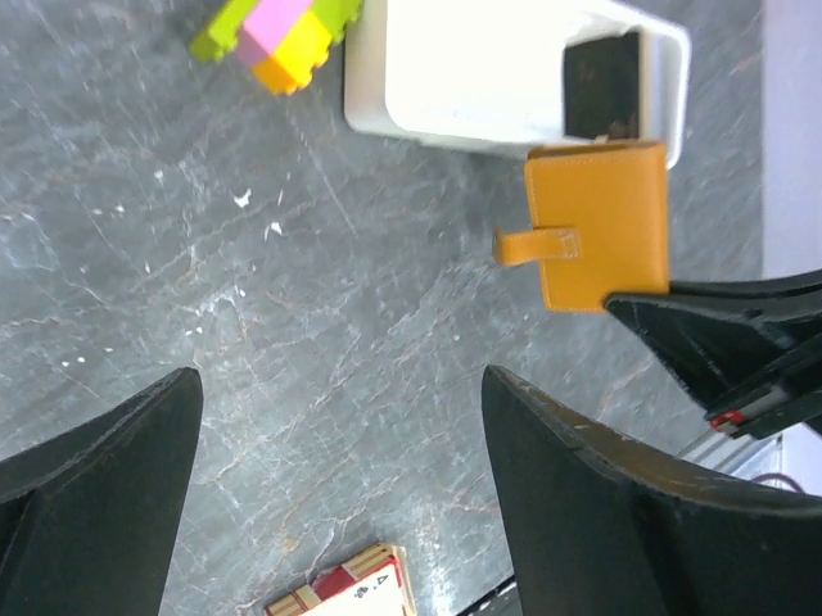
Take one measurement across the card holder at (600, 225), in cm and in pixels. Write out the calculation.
Actual span ≈ 10.3 cm
Opposite edges: (579, 145), (583, 312)
Span in pixels = sqrt((583 - 579)^2 + (312 - 145)^2) = 167 px
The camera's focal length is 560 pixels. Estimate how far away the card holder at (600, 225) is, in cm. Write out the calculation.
Depth = focal length * actual span / span in pixels = 560 * 10.3 / 167 = 34.5 cm
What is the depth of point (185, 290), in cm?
29.8
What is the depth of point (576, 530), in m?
0.09
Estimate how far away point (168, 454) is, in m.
0.12
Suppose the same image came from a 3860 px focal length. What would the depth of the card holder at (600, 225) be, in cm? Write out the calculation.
Depth = focal length * actual span / span in pixels = 3860 * 10.3 / 167 = 238.1 cm
